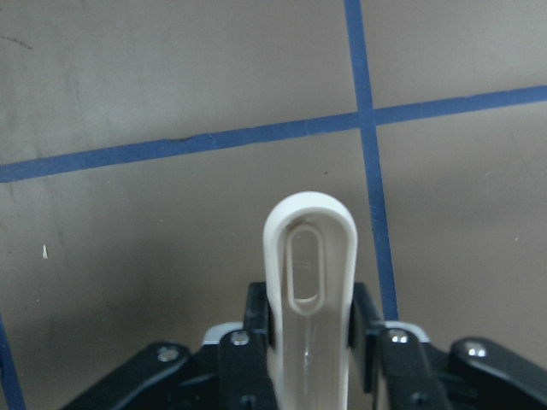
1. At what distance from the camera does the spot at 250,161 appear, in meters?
0.236 meters
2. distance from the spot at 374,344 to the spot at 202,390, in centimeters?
5.0 centimeters
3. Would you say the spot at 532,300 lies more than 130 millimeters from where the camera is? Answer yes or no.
yes
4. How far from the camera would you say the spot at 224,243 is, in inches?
9.5 inches
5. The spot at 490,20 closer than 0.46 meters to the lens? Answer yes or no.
yes
